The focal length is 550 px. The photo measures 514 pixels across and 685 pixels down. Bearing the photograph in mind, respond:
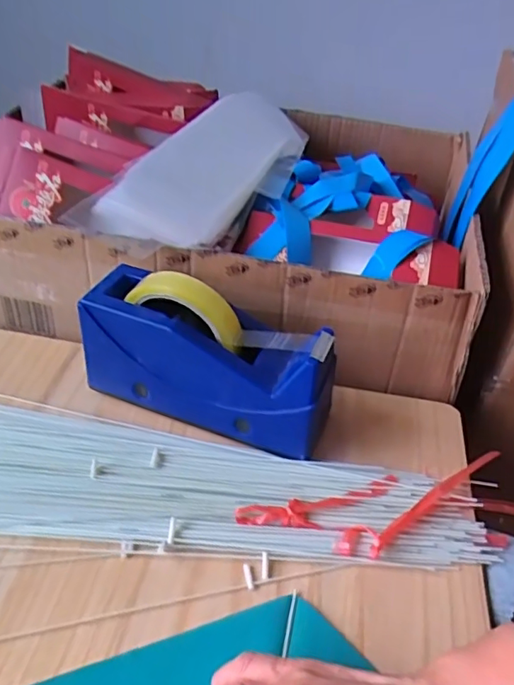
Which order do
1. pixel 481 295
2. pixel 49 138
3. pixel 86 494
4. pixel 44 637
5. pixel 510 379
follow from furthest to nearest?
1. pixel 49 138
2. pixel 510 379
3. pixel 481 295
4. pixel 86 494
5. pixel 44 637

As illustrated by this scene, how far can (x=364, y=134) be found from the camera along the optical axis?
2.533ft

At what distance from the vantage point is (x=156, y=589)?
354mm

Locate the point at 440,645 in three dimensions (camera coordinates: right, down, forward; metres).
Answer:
(0.114, 0.188, 0.341)

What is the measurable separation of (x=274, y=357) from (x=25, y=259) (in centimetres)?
27.4

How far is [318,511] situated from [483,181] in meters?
0.403

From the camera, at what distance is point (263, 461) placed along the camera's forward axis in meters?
0.427

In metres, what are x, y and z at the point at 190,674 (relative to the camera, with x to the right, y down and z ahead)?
(-0.038, 0.189, 0.311)

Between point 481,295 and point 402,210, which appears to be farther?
point 402,210

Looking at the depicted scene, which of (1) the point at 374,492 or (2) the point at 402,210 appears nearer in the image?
(1) the point at 374,492

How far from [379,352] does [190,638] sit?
0.276 m

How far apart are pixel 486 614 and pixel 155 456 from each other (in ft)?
0.833

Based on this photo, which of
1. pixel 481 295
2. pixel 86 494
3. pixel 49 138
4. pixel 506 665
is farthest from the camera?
pixel 49 138

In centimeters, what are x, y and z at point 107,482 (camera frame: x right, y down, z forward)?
(-11.0, 10.3, 40.3)

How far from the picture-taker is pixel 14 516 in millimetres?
381

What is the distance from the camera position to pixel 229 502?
1.302ft

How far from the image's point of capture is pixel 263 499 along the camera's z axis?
1.321 ft

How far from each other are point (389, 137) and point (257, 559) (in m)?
0.617

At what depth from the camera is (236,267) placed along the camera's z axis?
0.477m

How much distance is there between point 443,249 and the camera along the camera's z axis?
523 mm

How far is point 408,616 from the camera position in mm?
351

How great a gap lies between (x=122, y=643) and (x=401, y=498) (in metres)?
0.213

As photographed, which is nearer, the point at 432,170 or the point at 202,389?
the point at 202,389
